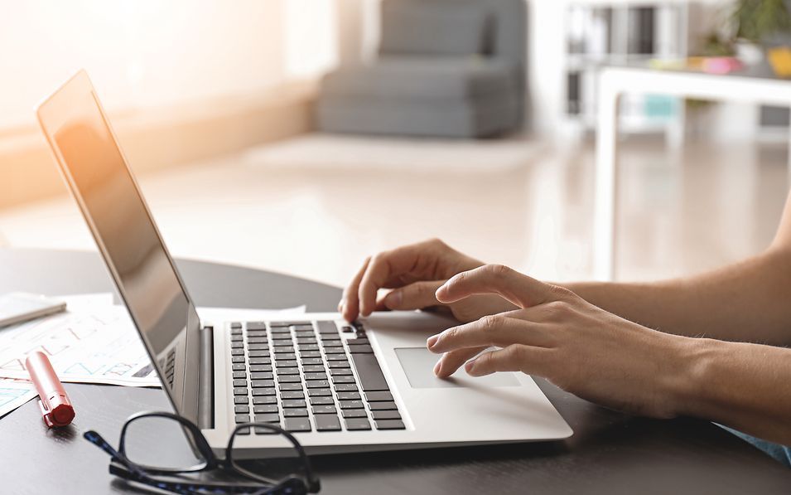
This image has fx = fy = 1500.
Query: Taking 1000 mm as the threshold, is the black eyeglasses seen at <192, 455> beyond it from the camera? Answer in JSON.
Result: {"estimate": false}
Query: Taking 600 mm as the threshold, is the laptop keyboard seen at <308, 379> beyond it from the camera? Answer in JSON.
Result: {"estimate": true}
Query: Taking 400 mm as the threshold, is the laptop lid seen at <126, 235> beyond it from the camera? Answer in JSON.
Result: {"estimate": true}
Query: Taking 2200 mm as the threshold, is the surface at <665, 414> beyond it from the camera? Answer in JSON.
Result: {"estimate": false}
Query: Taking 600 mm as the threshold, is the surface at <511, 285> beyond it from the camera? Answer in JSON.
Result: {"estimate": true}
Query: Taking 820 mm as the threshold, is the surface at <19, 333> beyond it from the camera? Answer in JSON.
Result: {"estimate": true}
